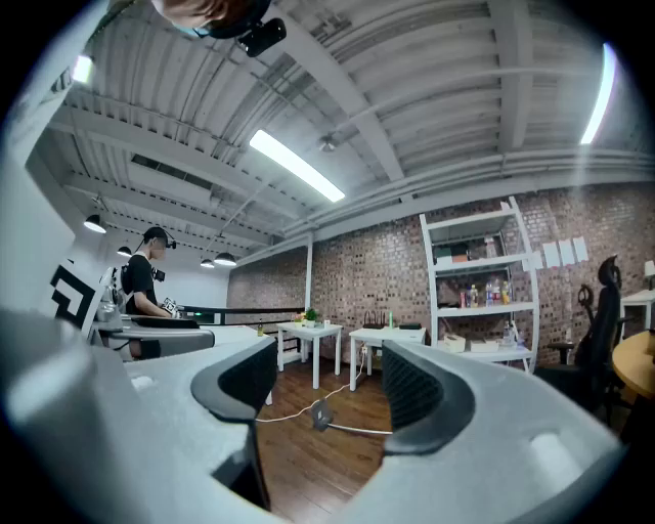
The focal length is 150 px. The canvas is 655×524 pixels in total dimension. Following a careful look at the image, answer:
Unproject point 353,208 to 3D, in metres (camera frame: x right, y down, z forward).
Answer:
(0.383, -0.855, 2.347)

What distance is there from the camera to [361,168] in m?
2.02

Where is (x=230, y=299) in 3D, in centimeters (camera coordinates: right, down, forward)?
(-428.2, 160.3, 599.9)

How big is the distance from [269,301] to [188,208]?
9.989ft

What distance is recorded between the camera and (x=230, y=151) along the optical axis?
5.268 feet

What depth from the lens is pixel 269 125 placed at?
1.33 metres

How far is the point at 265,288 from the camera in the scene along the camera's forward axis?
4255 mm

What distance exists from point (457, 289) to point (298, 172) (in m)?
2.27

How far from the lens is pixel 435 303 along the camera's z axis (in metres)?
1.23

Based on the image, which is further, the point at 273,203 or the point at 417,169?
the point at 273,203

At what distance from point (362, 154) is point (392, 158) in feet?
1.55

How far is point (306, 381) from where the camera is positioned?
5.906 feet

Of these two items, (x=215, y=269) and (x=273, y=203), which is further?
(x=215, y=269)

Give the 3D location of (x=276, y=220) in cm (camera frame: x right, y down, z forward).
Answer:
(-116.6, -93.7, 329.2)

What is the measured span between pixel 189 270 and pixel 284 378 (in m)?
5.52

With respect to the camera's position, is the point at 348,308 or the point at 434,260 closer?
the point at 434,260

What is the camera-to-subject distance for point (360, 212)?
2.67 metres

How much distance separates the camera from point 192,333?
164 millimetres

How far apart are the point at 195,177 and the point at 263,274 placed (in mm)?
3172

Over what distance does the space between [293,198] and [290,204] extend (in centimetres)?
15.1

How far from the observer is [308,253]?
3.12 m

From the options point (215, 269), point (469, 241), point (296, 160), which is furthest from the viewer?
point (215, 269)

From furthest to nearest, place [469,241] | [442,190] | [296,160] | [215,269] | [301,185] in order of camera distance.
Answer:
[215,269] → [301,185] → [442,190] → [469,241] → [296,160]
